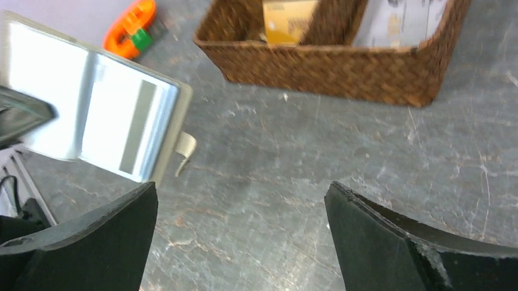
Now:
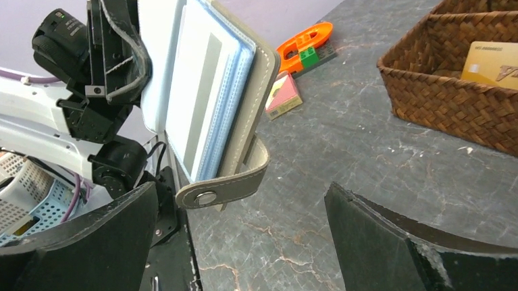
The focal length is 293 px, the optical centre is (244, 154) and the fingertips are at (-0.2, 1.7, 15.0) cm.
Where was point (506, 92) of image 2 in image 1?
[286, 49]
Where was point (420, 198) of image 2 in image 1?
[261, 149]
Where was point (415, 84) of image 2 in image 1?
[228, 53]
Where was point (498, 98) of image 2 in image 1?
[284, 55]
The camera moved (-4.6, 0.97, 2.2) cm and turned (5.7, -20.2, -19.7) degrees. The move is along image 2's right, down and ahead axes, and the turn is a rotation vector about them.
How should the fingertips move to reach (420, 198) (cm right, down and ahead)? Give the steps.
Same point in image 1: (261, 149)
Lens distortion: small
Without the rotation = (261, 149) rotated by (-5.7, 20.2, 19.7) degrees = (365, 204)
Shift in x = 365 - 420 = -55 px
Pixels from centre = 365 - 244 = 121 px
Depth = (focal length × move right - pixels from centre × move ahead) / shift = (293 × (-4.6) - 121 × 2.2) / (-55) = (-1347.8 - 266.2) / (-55) = -1614 / (-55) = 29.3 cm
Right of the camera ≈ 17.8 cm
Down from the camera ≈ 4.5 cm
From the fingertips = (right, down, depth) - fingertips = (17.8, 4.5, 29.3) - (-0.2, 1.7, 15.0) = (18.0, 2.8, 14.3) cm
Between the fingers? no
